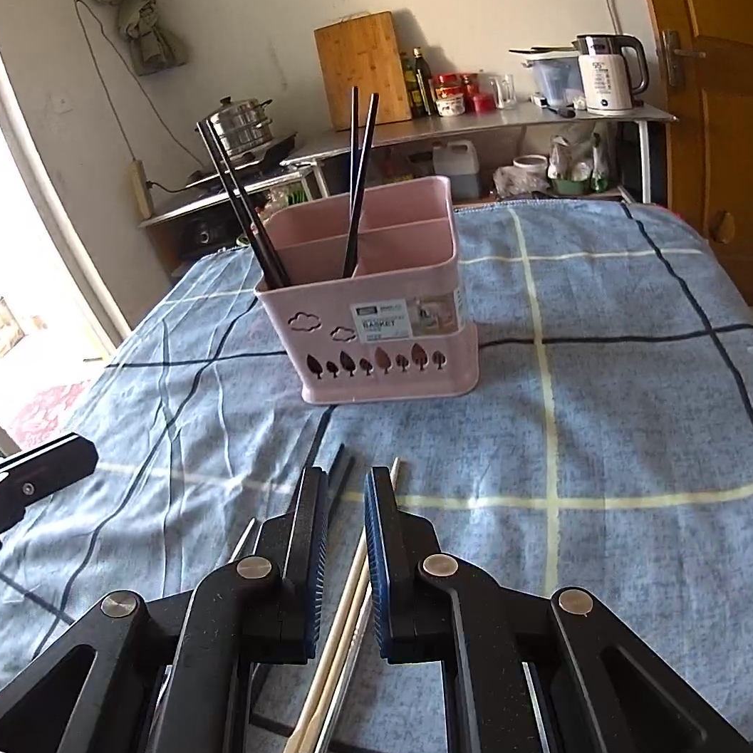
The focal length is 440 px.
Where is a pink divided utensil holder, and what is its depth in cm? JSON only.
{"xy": [390, 332], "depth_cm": 30.7}
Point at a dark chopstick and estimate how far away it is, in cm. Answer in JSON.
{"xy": [350, 261], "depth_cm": 28.2}
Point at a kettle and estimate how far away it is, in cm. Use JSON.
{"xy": [608, 87], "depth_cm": 82.8}
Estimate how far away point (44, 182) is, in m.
1.13
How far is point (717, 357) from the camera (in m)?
0.25
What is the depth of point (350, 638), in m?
0.21
